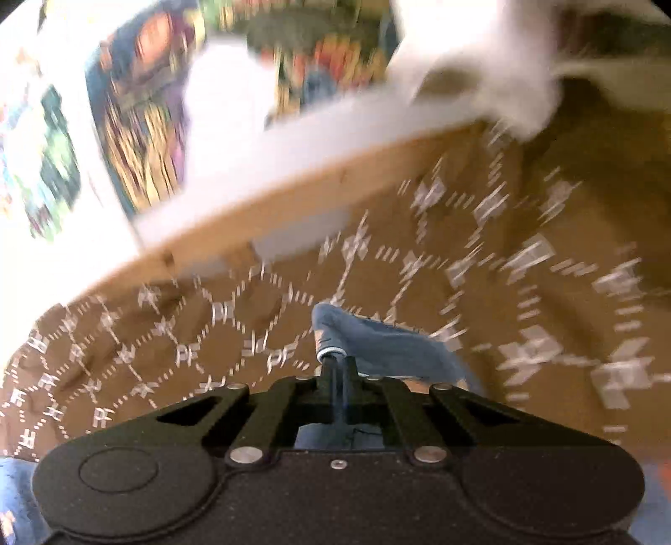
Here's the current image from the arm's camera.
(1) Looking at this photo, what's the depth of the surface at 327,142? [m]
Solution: Around 0.43 m
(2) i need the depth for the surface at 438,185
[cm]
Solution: Around 30 cm
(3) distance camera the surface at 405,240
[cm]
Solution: Around 33 cm
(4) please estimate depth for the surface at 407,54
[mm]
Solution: Around 152 mm
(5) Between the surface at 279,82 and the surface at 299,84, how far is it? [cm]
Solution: Around 3 cm
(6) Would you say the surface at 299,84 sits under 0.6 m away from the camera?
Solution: Yes
